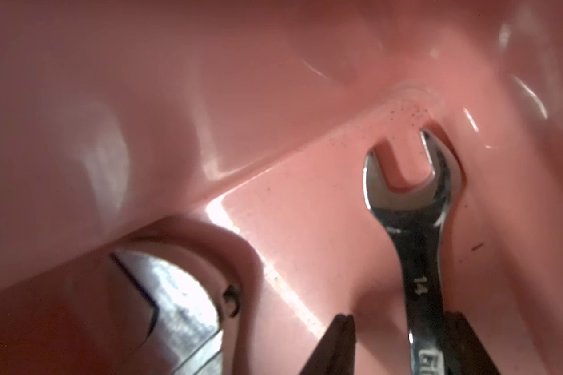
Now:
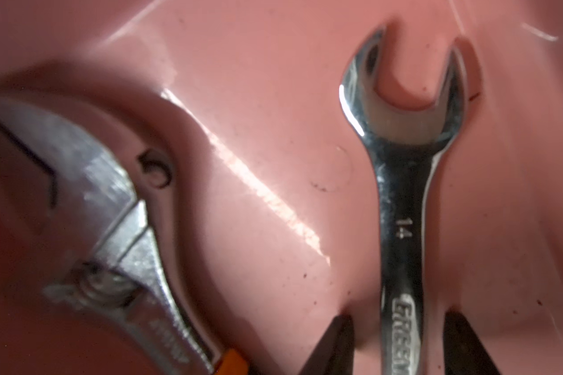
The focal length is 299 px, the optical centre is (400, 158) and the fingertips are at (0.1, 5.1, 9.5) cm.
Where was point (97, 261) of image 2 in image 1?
out of view
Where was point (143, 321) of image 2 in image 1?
out of view
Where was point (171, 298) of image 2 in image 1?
out of view
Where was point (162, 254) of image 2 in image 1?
[223, 372]
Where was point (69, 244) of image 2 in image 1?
[153, 365]
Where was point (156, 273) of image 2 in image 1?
out of view
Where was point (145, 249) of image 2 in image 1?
[214, 368]
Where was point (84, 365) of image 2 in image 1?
out of view
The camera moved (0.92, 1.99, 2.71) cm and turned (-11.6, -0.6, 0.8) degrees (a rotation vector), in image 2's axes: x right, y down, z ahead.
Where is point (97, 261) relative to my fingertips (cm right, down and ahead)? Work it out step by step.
Match in image 1: out of view, so can't triangulate
Depth ~ 7.8 cm
Right of the camera ~ -7.9 cm
Down from the camera ~ 2.5 cm
Offset = (right, down, depth) - fingertips = (-7.9, 2.5, 7.8) - (0.1, 5.1, 9.5) = (-8.0, -2.6, -1.7) cm
If I closed now, would that point be between the fingertips? no
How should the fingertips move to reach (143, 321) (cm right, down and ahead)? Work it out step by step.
Match in image 1: out of view, so can't triangulate
Depth ~ 8.5 cm
Right of the camera ~ -7.3 cm
Down from the camera ~ 4.3 cm
Offset = (right, down, depth) - fingertips = (-7.3, 4.3, 8.5) - (0.1, 5.1, 9.5) = (-7.4, -0.8, -1.0) cm
If I closed now, would that point be between the fingertips? no
